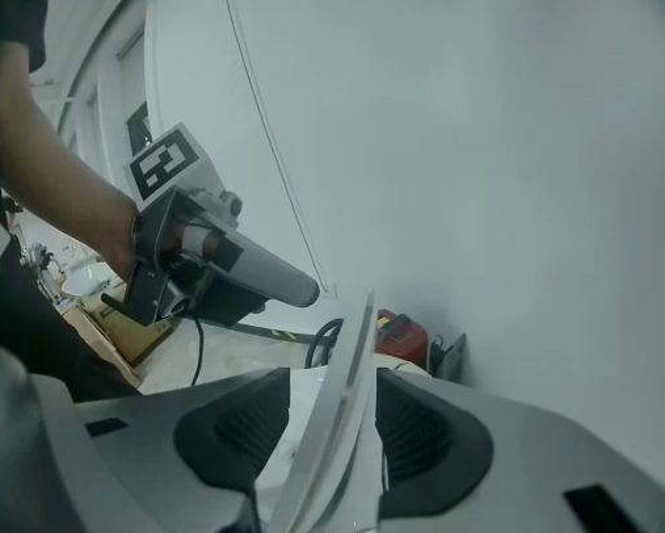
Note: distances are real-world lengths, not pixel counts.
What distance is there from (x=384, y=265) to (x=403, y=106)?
61.2cm

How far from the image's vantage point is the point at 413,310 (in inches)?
35.18

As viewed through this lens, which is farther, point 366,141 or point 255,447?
point 366,141

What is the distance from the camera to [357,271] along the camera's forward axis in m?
0.88

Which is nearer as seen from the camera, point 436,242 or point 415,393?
point 415,393

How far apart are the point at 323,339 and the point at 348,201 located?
2.363ft

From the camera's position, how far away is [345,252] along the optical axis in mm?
855

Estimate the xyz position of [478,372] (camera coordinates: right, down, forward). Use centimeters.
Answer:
(44.5, 32.0, 48.0)

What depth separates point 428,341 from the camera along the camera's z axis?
58.1 cm

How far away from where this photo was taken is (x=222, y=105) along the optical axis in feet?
2.24

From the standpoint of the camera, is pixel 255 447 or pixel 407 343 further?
pixel 407 343

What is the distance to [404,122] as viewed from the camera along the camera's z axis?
1.898 feet

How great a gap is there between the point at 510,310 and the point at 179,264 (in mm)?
588

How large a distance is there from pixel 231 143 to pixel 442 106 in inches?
33.70

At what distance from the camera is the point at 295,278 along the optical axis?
13.5cm

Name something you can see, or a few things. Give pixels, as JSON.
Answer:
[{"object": "white oval plastic toilet seat", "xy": [346, 423]}]

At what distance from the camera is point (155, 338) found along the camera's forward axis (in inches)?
46.64

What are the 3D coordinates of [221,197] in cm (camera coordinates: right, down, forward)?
(-10.5, -6.6, 16.9)
